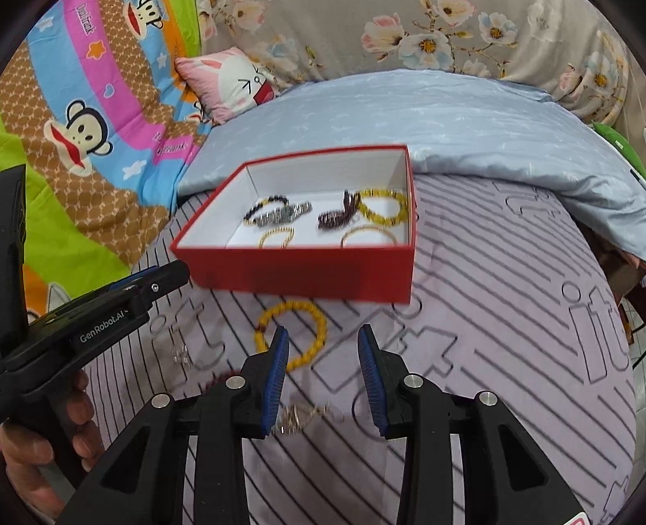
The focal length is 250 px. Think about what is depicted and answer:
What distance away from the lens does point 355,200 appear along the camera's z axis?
0.30 m

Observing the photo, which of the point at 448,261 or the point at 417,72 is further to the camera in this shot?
the point at 417,72

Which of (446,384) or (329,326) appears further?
(329,326)

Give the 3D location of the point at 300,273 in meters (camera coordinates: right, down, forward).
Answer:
(-0.018, 0.008, 0.201)

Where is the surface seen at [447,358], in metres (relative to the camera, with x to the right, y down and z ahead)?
(0.093, 0.071, 0.163)

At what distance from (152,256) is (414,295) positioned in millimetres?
382

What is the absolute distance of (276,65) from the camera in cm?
86.6

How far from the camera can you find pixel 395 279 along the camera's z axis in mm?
183

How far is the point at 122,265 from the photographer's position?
0.37m

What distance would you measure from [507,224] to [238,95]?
37.48 inches

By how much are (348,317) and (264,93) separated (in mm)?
1041

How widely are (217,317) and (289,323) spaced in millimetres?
79

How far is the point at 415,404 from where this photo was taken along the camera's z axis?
6.5 cm

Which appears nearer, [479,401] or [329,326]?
[479,401]

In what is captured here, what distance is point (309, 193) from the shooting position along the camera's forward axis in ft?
1.17

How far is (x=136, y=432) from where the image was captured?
4.6cm

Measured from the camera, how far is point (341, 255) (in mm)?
174

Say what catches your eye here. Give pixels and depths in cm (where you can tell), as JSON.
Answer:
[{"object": "yellow bracelet", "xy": [291, 334]}, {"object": "red box", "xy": [305, 278], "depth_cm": 20.6}]
